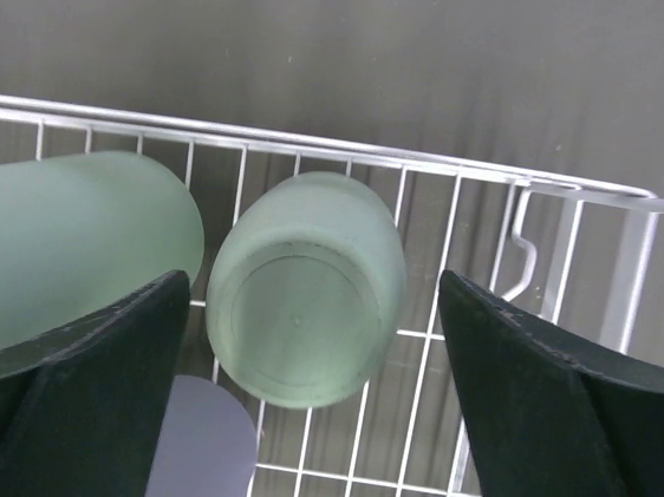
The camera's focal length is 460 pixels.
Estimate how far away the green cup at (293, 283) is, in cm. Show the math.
True size ≈ 5.5 cm
Opposite edges: (220, 252), (396, 327)
Size in pixels = sqrt((396 - 220)^2 + (327 - 252)^2) = 191 px
Distance from the camera = focal length * true size / size in pixels = 460 * 5.5 / 191 = 13.2 cm
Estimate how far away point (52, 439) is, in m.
0.07
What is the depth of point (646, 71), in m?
0.26
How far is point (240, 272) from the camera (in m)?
0.13
